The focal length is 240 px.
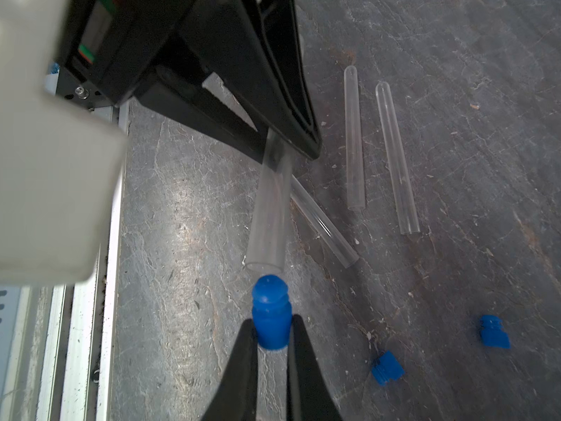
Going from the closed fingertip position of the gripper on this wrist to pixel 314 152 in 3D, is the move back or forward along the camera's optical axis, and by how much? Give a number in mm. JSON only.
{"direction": "forward", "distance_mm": 32}

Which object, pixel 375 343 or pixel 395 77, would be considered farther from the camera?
pixel 395 77

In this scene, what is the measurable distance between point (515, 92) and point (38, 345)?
51.2 centimetres

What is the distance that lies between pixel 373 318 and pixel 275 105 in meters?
0.182

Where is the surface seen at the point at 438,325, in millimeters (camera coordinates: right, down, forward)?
(128, 87, 202)

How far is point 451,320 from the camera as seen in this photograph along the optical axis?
20.3cm

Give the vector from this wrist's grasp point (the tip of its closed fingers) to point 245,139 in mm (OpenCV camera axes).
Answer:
(-12, -82, 21)

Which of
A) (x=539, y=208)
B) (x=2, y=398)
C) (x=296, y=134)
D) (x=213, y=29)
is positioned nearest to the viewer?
(x=213, y=29)

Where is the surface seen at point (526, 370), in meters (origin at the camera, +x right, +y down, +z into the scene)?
(0.187, 0.114, 0.196)

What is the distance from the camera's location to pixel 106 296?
204mm

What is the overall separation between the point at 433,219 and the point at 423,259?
0.037 metres

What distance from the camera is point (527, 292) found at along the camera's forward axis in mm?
210

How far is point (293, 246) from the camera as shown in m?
0.216

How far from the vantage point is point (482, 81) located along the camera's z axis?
263 mm

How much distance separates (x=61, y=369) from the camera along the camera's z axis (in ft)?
0.625

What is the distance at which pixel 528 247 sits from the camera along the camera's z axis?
0.219 m

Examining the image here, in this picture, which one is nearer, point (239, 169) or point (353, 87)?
point (239, 169)

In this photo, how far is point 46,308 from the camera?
0.659ft

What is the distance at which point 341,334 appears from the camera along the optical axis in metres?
0.199

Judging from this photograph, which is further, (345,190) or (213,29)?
(345,190)

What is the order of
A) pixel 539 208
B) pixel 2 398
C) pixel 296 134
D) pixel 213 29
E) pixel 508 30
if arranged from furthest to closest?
pixel 508 30, pixel 539 208, pixel 2 398, pixel 296 134, pixel 213 29

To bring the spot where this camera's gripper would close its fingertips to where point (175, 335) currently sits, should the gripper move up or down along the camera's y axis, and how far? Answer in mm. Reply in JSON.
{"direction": "down", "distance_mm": 50}

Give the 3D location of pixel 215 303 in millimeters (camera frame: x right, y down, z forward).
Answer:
(-57, 75, 203)

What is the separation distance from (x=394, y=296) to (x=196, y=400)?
178 millimetres

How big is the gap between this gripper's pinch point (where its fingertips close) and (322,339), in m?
0.120

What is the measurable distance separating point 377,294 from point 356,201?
7.7 cm

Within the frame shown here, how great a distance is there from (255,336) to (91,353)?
19.8cm
